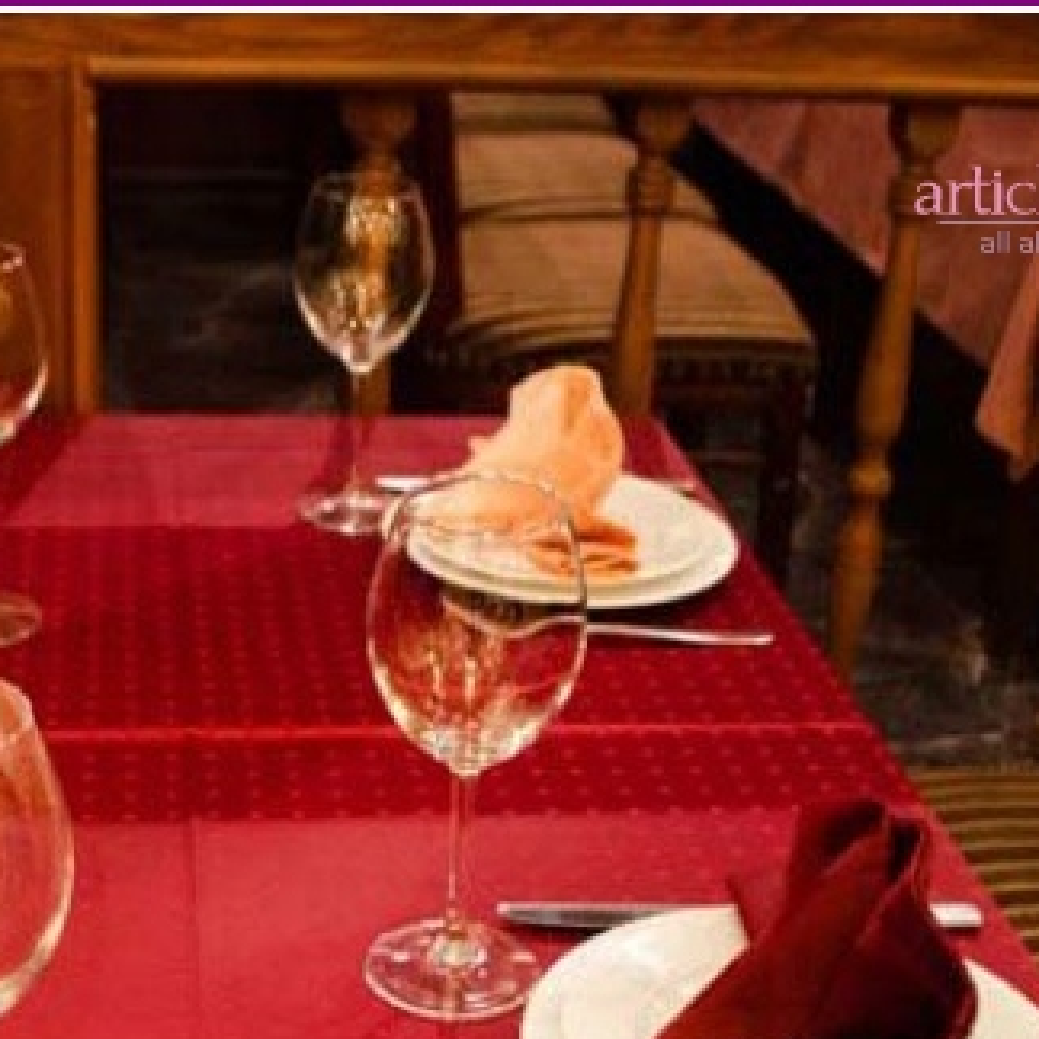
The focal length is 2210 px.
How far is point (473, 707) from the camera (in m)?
0.973
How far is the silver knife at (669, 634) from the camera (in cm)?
131.0
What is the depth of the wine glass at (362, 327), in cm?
154.8
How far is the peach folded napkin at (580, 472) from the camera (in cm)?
136.4
